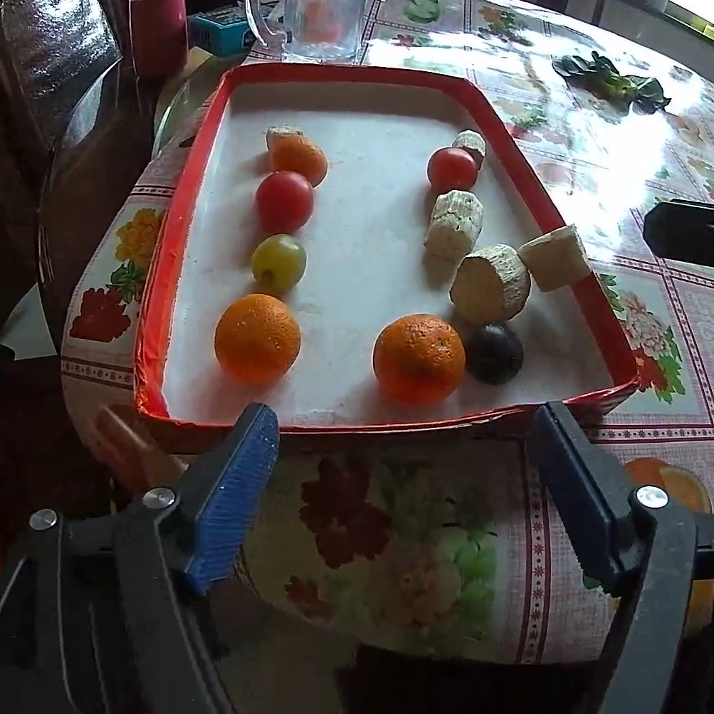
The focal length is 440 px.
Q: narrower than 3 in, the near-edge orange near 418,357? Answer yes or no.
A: Yes.
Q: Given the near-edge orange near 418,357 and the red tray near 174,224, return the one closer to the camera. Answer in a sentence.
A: Comparing the near-edge orange near 418,357 and the red tray near 174,224, the smaller distance from the camera belongs to the near-edge orange.
